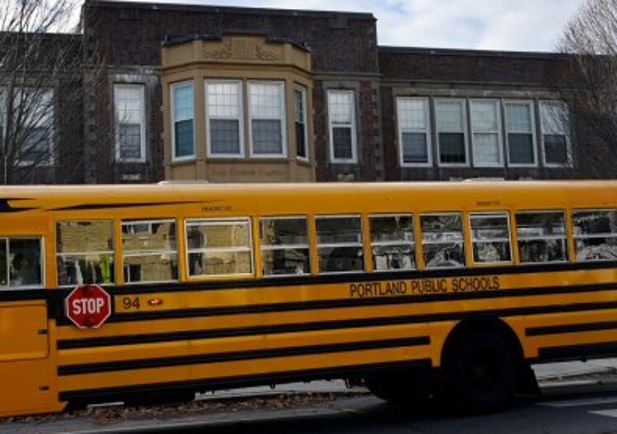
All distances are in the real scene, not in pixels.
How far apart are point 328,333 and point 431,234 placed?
1897mm

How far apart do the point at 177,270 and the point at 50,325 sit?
4.87 ft

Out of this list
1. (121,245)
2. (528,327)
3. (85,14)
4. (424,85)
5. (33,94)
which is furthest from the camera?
(424,85)

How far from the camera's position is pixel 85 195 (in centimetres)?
877

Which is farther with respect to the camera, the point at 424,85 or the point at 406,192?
the point at 424,85

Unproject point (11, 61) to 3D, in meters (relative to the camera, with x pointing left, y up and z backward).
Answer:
(5.28, 2.77, -14.29)

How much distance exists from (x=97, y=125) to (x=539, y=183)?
480 inches

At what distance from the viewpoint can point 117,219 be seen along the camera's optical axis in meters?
8.86

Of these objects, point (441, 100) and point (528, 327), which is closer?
point (528, 327)

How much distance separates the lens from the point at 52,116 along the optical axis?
51.2 ft

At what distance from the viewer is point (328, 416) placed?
11046mm

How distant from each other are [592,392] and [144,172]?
1348cm

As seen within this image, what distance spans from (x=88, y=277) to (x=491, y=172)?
2073 centimetres

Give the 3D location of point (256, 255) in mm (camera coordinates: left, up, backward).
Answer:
(594, -436, -9459)

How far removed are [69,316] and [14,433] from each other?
3.15 metres

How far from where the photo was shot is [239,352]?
9182 mm

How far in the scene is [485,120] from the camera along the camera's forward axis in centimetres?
2774

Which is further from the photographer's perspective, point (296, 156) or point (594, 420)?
point (296, 156)

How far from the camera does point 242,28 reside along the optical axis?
23.8 metres

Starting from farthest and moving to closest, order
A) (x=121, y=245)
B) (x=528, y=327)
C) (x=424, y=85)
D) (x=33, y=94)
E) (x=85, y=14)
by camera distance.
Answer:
(x=424, y=85), (x=85, y=14), (x=33, y=94), (x=528, y=327), (x=121, y=245)

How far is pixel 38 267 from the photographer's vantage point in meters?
8.44

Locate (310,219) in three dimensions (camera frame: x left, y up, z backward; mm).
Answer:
(-10, -26, -9814)

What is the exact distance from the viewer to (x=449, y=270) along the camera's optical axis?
10478 mm
